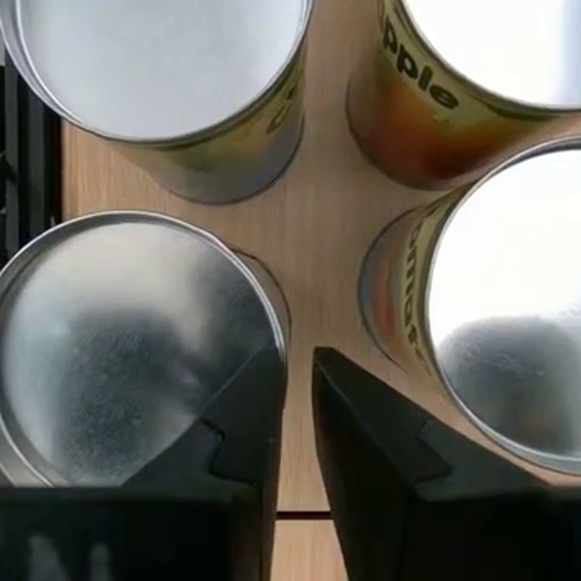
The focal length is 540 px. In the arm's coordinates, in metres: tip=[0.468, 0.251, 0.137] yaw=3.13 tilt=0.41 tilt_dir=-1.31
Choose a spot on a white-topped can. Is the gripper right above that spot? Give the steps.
White-topped can: pixel (160, 63)
Spot straight below the gripper: (306, 370)
Gap right in the picture ≈ -0.033 m
Gap up in the picture ≈ 0.069 m
Picture right, in the arm's axes = (cos(yaw), sin(yaw)) = (cos(3.13), sin(3.13)) = (-1.000, 0.012)
Picture up, in the arm's axes = (-sin(yaw), cos(yaw)) = (-0.012, -1.000)
Move = gap right × picture right + gap up × picture up = -0.033 × (-1.000, 0.012) + 0.069 × (-0.012, -1.000) = (0.032, -0.069) m
Goal = tip + move = (0.468, 0.251) + (0.032, -0.069) = (0.500, 0.182) m
Length of the move = √(0.032² + (-0.069)²) = 0.076 m
Lined up (within 0.02 m)? 0.076 ≥ 0.02, so no
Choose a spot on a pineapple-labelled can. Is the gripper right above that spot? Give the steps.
Pineapple-labelled can: pixel (495, 58)
Spot straight below the gripper: (306, 370)
Gap right in the picture ≈ 0.039 m
Gap up in the picture ≈ 0.064 m
Picture right, in the arm's axes = (cos(yaw), sin(yaw)) = (cos(3.13), sin(3.13)) = (-1.000, 0.012)
Picture up, in the arm's axes = (-sin(yaw), cos(yaw)) = (-0.012, -1.000)
Move = gap right × picture right + gap up × picture up = 0.039 × (-1.000, 0.012) + 0.064 × (-0.012, -1.000) = (-0.040, -0.064) m
Goal = tip + move = (0.468, 0.251) + (-0.040, -0.064) = (0.428, 0.187) m
Length of the move = √((-0.040)² + (-0.064)²) = 0.075 m
Lined up (within 0.02 m)? 0.075 ≥ 0.02, so no
